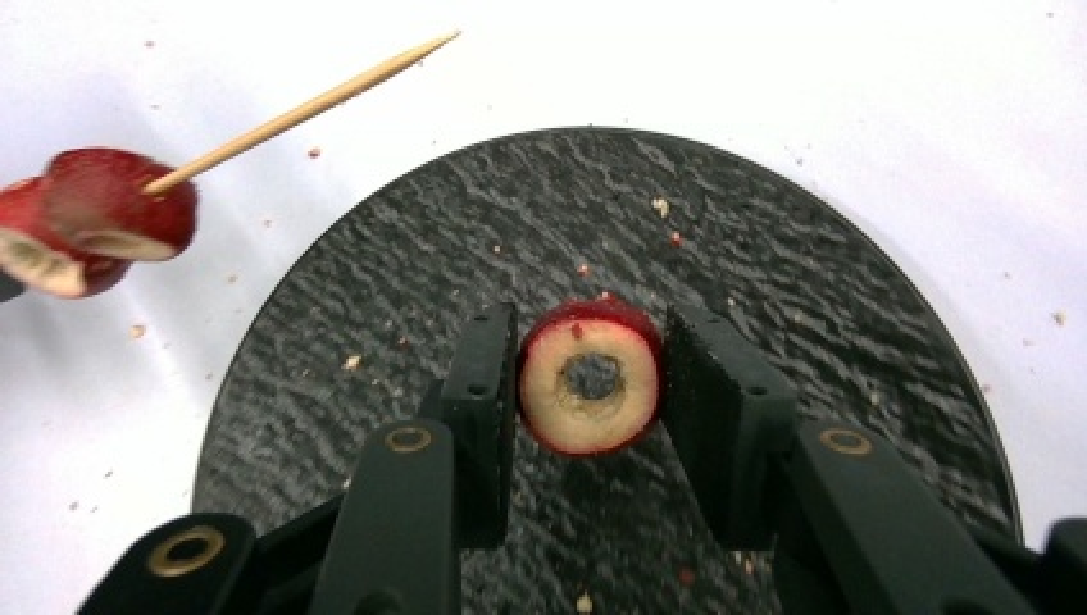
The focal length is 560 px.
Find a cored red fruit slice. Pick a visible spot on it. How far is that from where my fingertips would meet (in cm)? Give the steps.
Where the fingertips would meet: at (586, 339), depth ≈ 11.2 cm
Cored red fruit slice: at (590, 336), depth ≈ 9.0 cm
Forward = object depth − fingertip depth = 9.0 − 11.2 = -2.2 cm
Right of the fingertips ≈ -0.1 cm
Down from the fingertips ≈ -0.2 cm
Total distance = √(forward² + right² + down²) = √((-2.2)² + (-0.1)² + (-0.2)²) = 2.2 cm
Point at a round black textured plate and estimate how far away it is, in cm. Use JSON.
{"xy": [478, 234], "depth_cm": 17.2}
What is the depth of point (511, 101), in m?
0.201
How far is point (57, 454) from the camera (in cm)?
19.7
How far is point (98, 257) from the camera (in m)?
0.137
